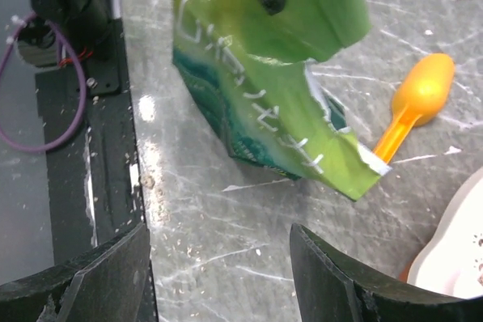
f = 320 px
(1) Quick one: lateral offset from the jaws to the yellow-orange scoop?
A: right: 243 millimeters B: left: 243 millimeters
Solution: A
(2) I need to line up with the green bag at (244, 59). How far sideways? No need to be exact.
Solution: Right: 15 millimeters.
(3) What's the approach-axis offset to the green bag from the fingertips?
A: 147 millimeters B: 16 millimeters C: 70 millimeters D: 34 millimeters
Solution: A
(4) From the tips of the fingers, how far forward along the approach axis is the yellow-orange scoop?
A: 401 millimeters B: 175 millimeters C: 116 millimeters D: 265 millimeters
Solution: D
